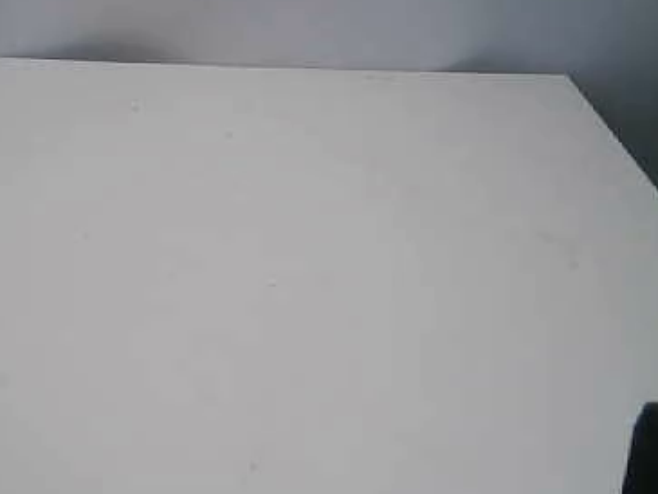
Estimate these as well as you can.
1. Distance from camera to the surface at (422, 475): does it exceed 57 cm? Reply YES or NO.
NO.
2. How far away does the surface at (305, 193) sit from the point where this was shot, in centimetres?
That's 54.8 cm.
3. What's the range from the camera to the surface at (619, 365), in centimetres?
Estimated at 43.6 cm.
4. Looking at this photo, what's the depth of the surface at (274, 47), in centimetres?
Roughly 71.7 cm from the viewpoint.
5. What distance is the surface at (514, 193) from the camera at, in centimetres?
The depth is 57.2 cm.
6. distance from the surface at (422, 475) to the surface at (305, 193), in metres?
That's roughly 0.231 m.
